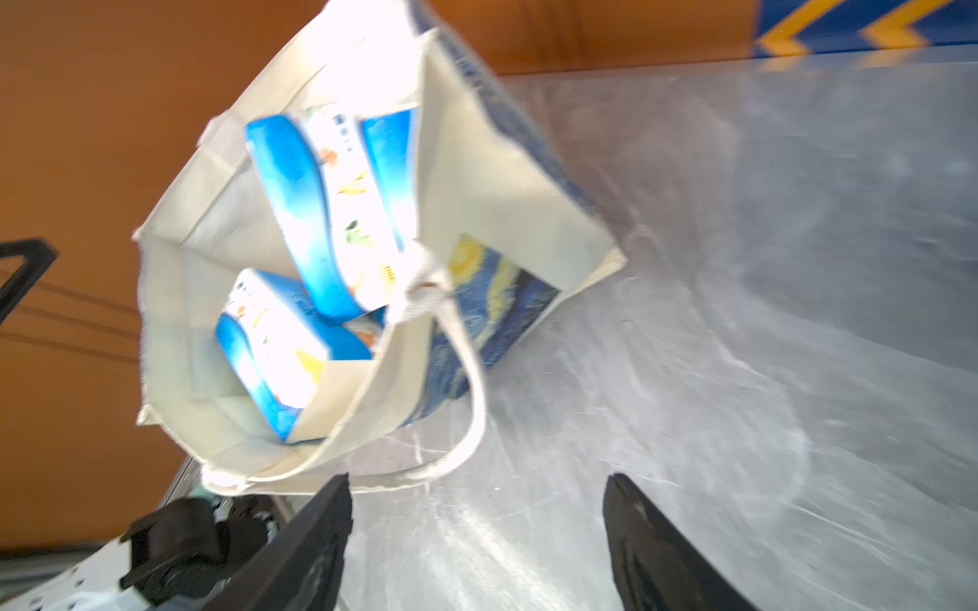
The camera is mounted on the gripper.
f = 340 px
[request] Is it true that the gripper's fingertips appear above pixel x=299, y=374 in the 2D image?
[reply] No.
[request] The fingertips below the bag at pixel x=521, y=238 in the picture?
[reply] Yes.
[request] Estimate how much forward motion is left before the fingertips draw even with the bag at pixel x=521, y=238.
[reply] It's 19.5cm.
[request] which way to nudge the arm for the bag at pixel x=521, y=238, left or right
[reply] Right, that's it.
